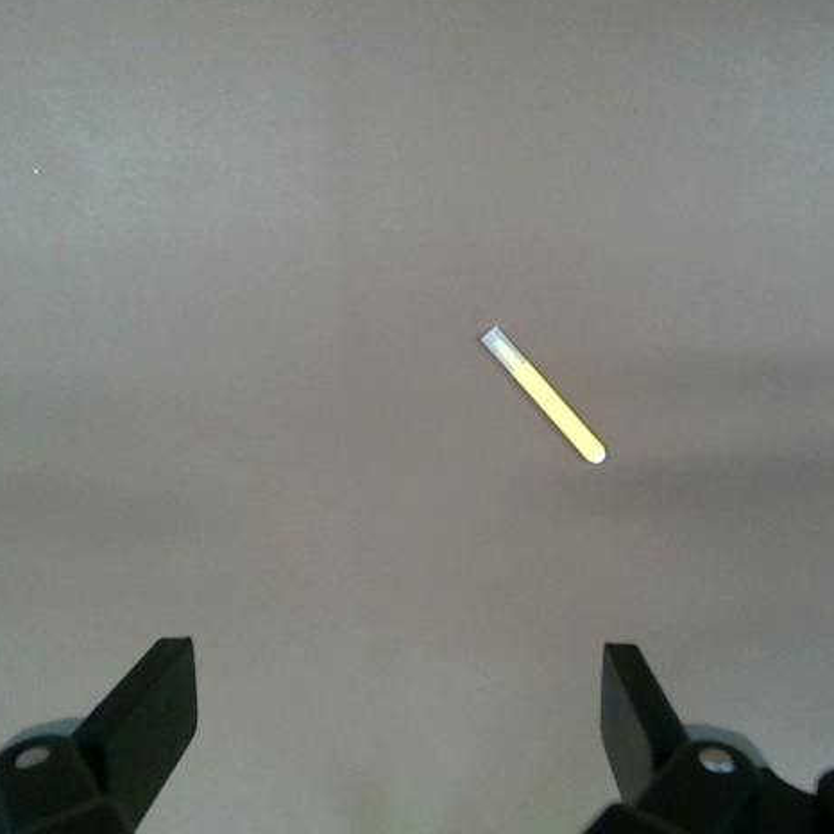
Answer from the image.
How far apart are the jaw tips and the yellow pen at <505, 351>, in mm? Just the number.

369

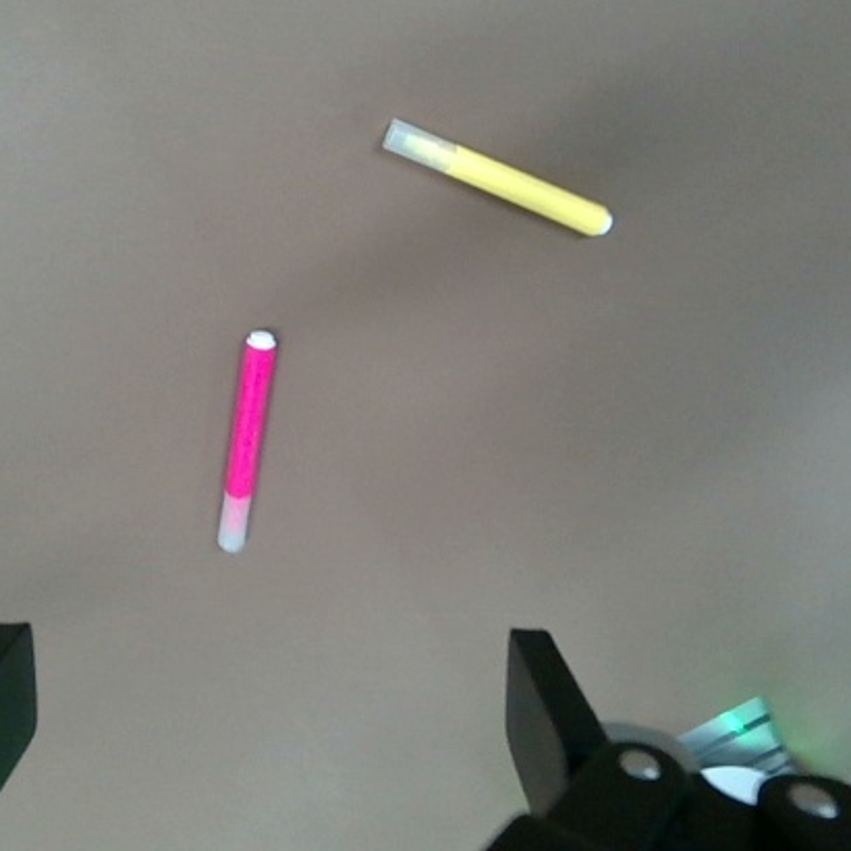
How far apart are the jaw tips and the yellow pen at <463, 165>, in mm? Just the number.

302

